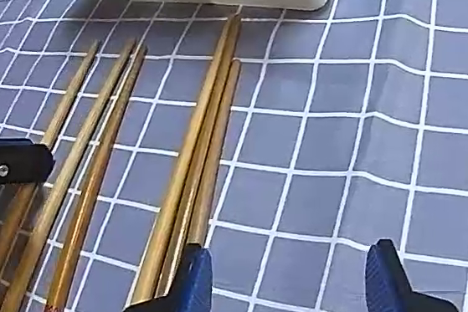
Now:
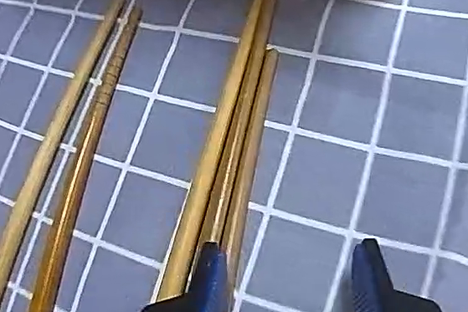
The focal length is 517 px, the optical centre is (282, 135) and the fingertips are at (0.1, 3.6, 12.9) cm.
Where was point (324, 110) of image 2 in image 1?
[272, 95]
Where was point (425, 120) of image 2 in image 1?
[342, 89]
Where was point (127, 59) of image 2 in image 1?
[137, 79]
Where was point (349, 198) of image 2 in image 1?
[289, 149]
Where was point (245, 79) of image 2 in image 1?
[215, 86]
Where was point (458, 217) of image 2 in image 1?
[365, 152]
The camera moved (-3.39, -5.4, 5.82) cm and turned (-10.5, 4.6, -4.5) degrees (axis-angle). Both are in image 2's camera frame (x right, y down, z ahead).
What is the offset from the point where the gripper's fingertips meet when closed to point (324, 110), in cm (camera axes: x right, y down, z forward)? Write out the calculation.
Match in image 1: (272, 95)
Lens distortion: small
Corrected for the turn = (272, 95) rotated by (10.5, -4.6, 4.5) degrees = (236, -6)
Parallax in y = -6 - 110 = -116 px
Pixels from centre = -6 - 135 = -141 px
Depth = (focal length * move down - pixels from centre * move ahead) / parallax = (517 * (-5.4) - (-141) * 5.82) / (-116) = (-2791.8 - (-820.62)) / (-116) = -1971.18 / (-116) = 17.0 cm
Right of the camera = (x - centre x) * depth / focal length = (324 - 282) * 17.0 / 517 = 1.4 cm
Down from the camera = (y - centre y) * depth / focal length = (110 - 135) * 17.0 / 517 = -0.8 cm
From the fingertips = (right, down, depth) - fingertips = (1.4, -0.8, 17.0) - (0.1, 3.6, 12.9) = (1.3, -4.4, 4.1) cm
Between the fingers? no
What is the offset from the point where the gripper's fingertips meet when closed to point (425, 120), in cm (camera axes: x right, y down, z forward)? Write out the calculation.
Match in image 1: (342, 89)
Lens distortion: small
Corrected for the turn = (342, 89) rotated by (10.5, -4.6, 4.5) degrees = (309, -5)
Parallax in y = -5 - 120 = -125 px
Pixels from centre = -5 - 135 = -140 px
Depth = (focal length * move down - pixels from centre * move ahead) / parallax = (517 * (-5.4) - (-140) * 5.82) / (-125) = (-2791.8 - (-814.8)) / (-125) = -1977 / (-125) = 15.8 cm
Right of the camera = (x - centre x) * depth / focal length = (425 - 282) * 15.8 / 517 = 4.4 cm
Down from the camera = (y - centre y) * depth / focal length = (120 - 135) * 15.8 / 517 = -0.5 cm
From the fingertips = (right, down, depth) - fingertips = (4.4, -0.5, 15.8) - (0.1, 3.6, 12.9) = (4.3, -4.1, 2.9) cm
Between the fingers? no
